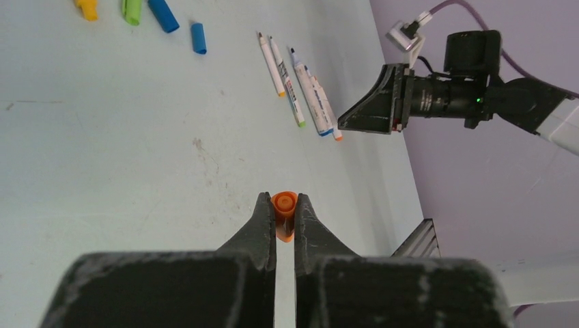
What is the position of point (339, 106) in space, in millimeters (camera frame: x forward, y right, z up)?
(523, 84, 104)

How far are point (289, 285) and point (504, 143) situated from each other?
0.62 meters

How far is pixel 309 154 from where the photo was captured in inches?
16.94

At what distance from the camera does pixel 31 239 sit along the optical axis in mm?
185

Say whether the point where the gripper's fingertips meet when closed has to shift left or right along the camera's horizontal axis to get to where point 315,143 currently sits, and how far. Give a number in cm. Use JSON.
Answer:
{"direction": "right", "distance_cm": 3.9}

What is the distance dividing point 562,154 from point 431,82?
427mm

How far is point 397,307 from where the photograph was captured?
0.102ft

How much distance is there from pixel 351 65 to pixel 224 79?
341mm

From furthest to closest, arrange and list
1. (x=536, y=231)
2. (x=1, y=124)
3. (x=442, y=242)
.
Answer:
(x=442, y=242) > (x=536, y=231) > (x=1, y=124)

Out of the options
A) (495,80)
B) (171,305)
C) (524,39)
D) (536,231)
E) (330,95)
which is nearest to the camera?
(171,305)

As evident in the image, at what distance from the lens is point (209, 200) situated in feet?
0.95

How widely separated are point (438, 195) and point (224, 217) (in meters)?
0.66

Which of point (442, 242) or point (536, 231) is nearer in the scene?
point (536, 231)

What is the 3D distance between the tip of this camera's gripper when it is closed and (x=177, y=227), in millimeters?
154

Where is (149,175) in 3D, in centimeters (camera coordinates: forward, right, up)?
(25.0, -12.2, -1.0)

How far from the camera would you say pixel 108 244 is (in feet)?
0.71

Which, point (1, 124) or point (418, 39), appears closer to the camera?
point (1, 124)

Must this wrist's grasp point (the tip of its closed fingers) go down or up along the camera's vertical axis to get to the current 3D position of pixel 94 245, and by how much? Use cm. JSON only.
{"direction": "down", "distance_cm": 4.1}

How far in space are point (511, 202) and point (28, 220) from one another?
846mm

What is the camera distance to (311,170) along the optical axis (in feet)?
1.40

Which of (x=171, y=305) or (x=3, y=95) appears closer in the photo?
(x=171, y=305)

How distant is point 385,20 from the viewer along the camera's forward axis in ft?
2.55

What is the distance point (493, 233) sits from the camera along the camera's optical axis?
2.339 ft

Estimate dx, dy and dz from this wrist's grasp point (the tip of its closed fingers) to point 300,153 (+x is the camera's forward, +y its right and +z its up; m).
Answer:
(0.264, 0.014, 0.033)

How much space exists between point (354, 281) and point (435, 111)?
45.3cm

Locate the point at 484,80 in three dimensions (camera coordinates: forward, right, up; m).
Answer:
(0.413, 0.274, 0.119)

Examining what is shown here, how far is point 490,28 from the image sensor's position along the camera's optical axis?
647 millimetres
